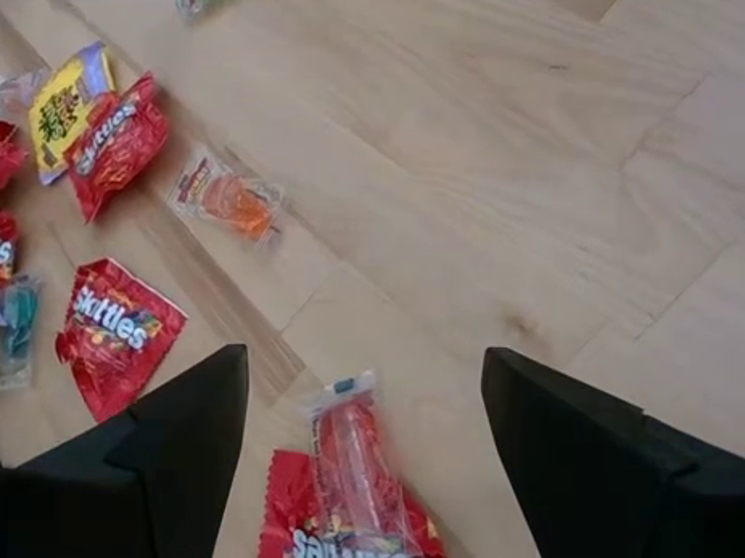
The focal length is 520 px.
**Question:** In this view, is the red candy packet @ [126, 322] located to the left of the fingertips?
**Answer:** yes

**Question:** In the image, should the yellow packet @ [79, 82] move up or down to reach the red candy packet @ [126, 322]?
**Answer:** down

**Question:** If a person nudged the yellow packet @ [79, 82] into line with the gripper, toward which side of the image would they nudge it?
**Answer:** right

